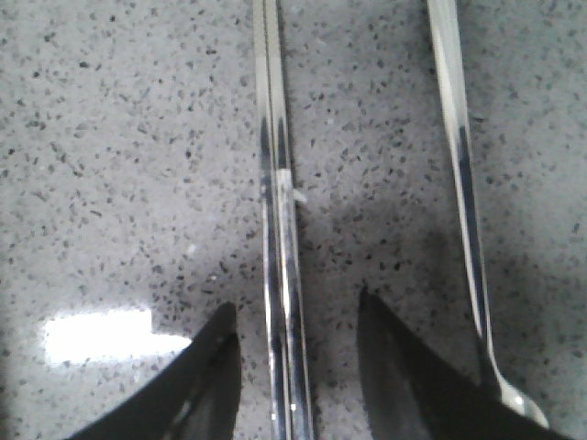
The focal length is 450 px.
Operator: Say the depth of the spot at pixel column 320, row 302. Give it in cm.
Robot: The estimated depth of the spot at pixel column 320, row 302 from the camera is 14.5 cm.
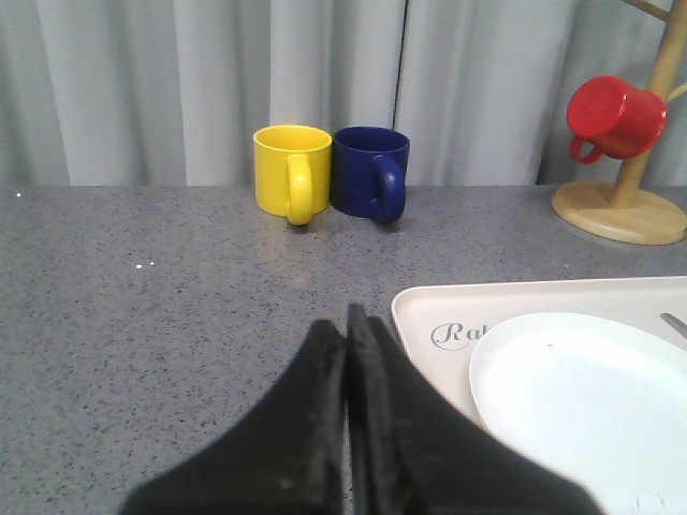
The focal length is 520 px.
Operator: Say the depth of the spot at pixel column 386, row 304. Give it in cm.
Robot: The estimated depth of the spot at pixel column 386, row 304 from the camera is 46.0 cm.
